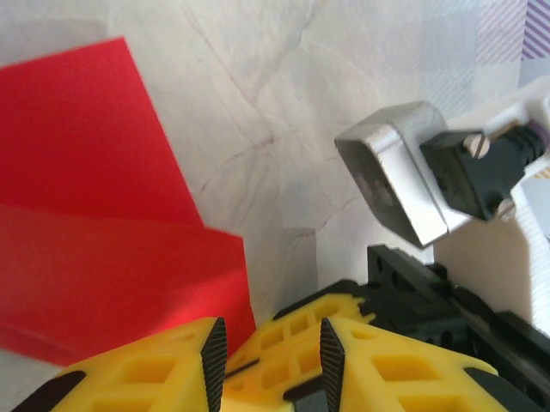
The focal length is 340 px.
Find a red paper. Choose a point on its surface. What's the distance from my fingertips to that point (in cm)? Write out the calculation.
Where the fingertips would meet: at (273, 334), depth ≈ 9.3 cm
Red paper: at (84, 148), depth ≈ 8.4 cm
Ahead = object depth − fingertip depth = 8.4 − 9.3 = -0.9 cm
Right of the fingertips ≈ -4.7 cm
Down from the fingertips ≈ -5.0 cm
Distance = √(ahead² + right² + down²) = √((-0.9)² + (-4.7)² + (-5.0)²) = 6.9 cm
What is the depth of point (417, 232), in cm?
10.0
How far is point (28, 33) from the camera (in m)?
0.07
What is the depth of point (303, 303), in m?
0.14
